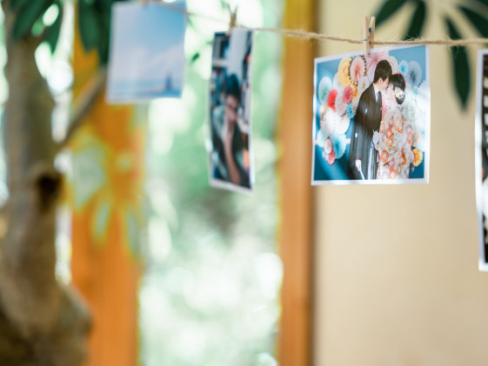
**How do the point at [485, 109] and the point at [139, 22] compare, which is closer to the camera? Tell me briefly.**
Should be the point at [485, 109].

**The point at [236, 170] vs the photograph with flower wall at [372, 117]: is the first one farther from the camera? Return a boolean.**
true

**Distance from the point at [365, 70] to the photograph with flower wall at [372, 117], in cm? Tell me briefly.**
I'd say 3.2 cm.

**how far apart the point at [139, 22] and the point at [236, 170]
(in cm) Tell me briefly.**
Roughly 15.5 cm in a straight line.

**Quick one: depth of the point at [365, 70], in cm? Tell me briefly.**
57.4 cm or so.

